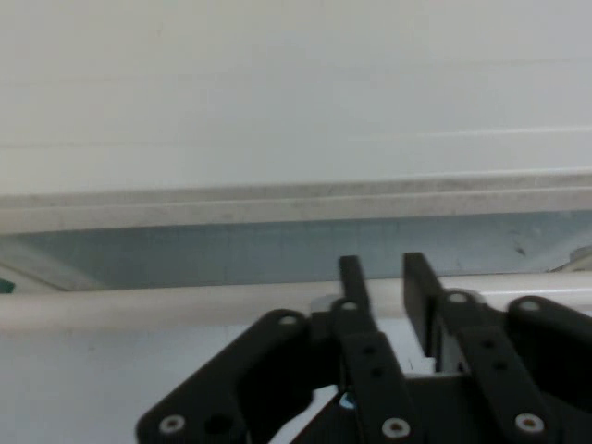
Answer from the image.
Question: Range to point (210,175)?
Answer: about 23.5 cm

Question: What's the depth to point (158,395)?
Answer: about 50.3 cm

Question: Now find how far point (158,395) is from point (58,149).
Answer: about 32.1 cm

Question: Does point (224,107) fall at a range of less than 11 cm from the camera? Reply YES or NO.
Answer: NO

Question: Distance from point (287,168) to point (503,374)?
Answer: about 14.4 cm

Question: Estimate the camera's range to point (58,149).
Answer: about 24.3 cm

